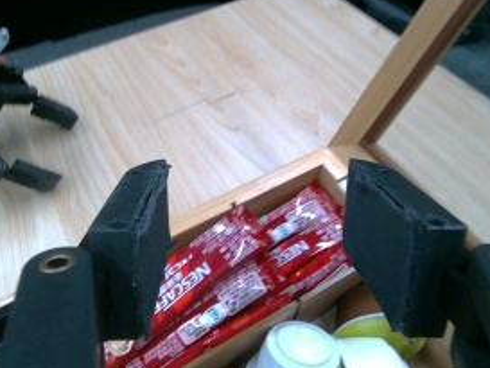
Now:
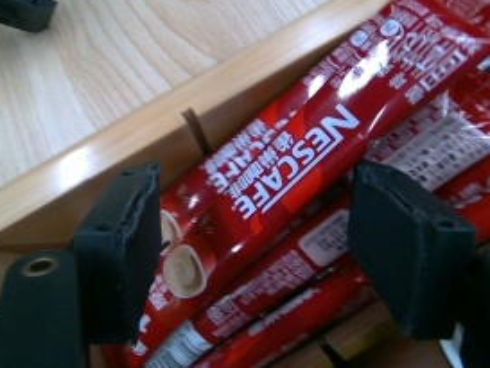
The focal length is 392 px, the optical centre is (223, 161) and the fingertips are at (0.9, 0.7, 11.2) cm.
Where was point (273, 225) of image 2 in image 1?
[167, 318]
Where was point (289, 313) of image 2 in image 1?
out of view
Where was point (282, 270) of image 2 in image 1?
[167, 344]
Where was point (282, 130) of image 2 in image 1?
[179, 270]
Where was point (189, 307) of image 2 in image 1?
[118, 363]
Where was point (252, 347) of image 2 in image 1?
out of view
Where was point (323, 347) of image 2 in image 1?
out of view
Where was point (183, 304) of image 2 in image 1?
[116, 360]
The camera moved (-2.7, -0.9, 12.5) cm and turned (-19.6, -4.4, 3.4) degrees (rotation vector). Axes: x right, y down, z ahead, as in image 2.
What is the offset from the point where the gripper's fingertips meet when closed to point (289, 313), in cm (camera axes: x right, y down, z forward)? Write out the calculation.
In image 1: out of view, so can't triangulate
Depth by eye ≈ 10.9 cm
Right of the camera = (x - centre x) · depth / focal length = (289 - 223) · 10.9 / 392 = 1.8 cm
Down from the camera = (y - centre y) · depth / focal length = (313 - 161) · 10.9 / 392 = 4.2 cm
From the fingertips = (right, down, depth) - fingertips = (1.8, 4.2, 10.9) - (0.9, 0.7, 11.2) = (0.9, 3.5, -0.3) cm
Would the fingertips close on that exact spot? no
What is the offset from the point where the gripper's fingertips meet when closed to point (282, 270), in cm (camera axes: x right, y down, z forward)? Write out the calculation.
In image 1: (167, 344)
Lens distortion: small
Without the rotation = (167, 344) rotated by (19.6, 4.4, -3.4) degrees = (207, 199)
Parallax in x = 207 - 282 = -75 px
Pixels from centre = 207 - 223 = -16 px
Depth = (focal length · move right - pixels from centre · move ahead) / parallax = (392 · (-2.7) - (-16) · 12.5) / (-75) = (-1058.4 - (-200)) / (-75) = -858.4 / (-75) = 11.4 cm
Right of the camera = (x - centre x) · depth / focal length = (282 - 223) · 11.4 / 392 = 1.7 cm
Down from the camera = (y - centre y) · depth / focal length = (270 - 161) · 11.4 / 392 = 3.2 cm
From the fingertips = (right, down, depth) - fingertips = (1.7, 3.2, 11.4) - (0.9, 0.7, 11.2) = (0.8, 2.5, 0.2) cm
Would the fingertips close on that exact spot? no
